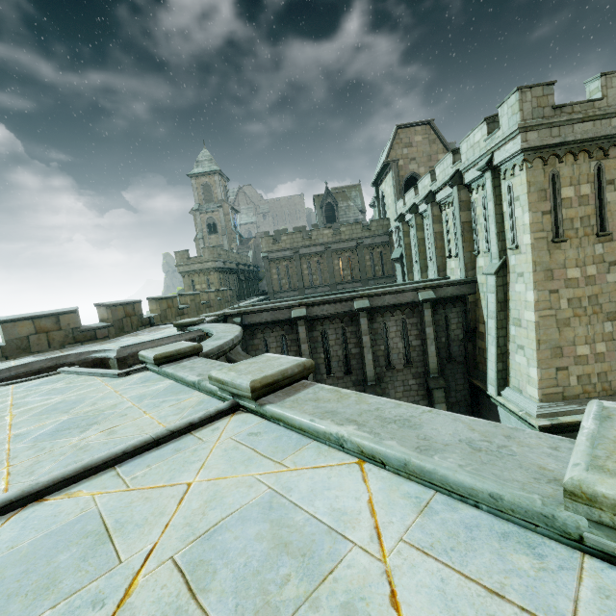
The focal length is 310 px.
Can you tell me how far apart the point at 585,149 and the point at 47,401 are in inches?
664

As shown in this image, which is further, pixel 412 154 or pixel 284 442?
pixel 412 154

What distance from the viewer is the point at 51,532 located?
1939 mm

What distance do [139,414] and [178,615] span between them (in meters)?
2.88

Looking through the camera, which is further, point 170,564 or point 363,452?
point 363,452

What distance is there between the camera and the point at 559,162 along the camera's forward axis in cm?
1105

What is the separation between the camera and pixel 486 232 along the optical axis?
46.8 feet

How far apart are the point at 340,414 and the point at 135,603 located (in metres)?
1.69

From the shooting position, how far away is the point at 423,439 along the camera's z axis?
2096 mm

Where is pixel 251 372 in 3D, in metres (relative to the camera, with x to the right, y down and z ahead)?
(-0.63, 0.73, 3.46)

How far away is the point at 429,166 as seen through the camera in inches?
1078

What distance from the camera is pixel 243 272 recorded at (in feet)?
138

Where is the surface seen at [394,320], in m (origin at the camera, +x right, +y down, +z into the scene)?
(4.53, 0.68, 16.19)

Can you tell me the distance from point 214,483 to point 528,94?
14.7m

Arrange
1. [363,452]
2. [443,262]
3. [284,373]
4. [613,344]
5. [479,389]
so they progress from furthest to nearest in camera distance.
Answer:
[443,262], [479,389], [613,344], [284,373], [363,452]

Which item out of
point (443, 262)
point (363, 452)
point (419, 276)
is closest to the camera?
point (363, 452)

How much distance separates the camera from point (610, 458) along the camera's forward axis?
4.39 feet

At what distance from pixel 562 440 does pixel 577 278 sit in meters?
12.9

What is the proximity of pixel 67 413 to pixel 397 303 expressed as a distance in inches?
557

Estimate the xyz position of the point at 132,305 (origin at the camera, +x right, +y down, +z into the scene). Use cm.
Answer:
(-830, -11, 1455)

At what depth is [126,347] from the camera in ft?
31.3

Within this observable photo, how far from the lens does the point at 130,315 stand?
14312 mm
